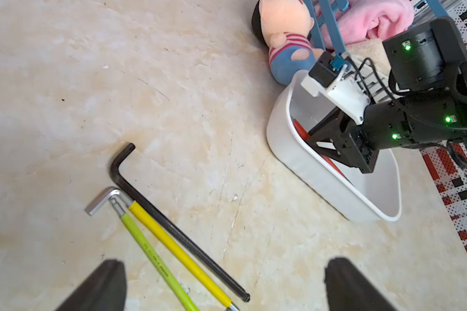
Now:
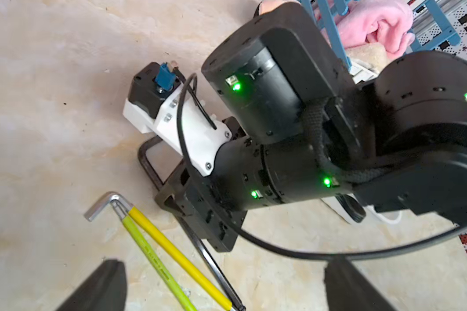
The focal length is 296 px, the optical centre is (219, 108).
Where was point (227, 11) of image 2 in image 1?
[227, 6]
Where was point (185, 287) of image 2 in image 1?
[184, 284]
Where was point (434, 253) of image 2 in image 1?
[433, 250]
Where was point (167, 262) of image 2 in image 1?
[166, 259]
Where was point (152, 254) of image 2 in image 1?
[151, 252]
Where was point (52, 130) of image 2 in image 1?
[49, 126]
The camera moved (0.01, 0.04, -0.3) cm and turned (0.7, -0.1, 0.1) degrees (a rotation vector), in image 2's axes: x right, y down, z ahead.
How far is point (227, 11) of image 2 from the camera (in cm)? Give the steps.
Match in image 1: (227, 6)
Lens distortion: small, but non-square pixels can throw off triangulation
Depth: about 60.9 cm
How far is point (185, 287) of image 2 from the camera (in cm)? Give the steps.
Match in image 1: (184, 284)
Lens distortion: small, but non-square pixels can throw off triangulation
Depth: about 29.5 cm
